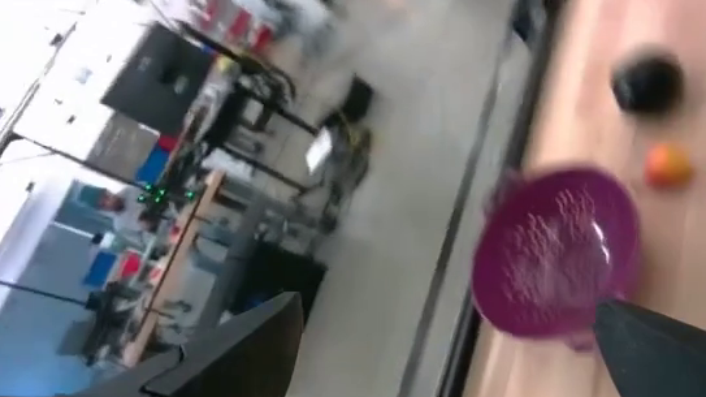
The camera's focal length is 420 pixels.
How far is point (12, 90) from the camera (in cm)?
297.7
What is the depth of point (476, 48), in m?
2.49
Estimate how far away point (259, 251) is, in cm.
251.7
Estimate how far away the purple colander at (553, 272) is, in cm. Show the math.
Actual size ≈ 14.6 cm
Endpoints: (540, 339), (574, 167)
Size in pixels = √((574 - 540)² + (339 - 167)²) = 175 px
Distance = focal length · actual size / size in pixels = 420 · 14.6 / 175 = 35.0 cm
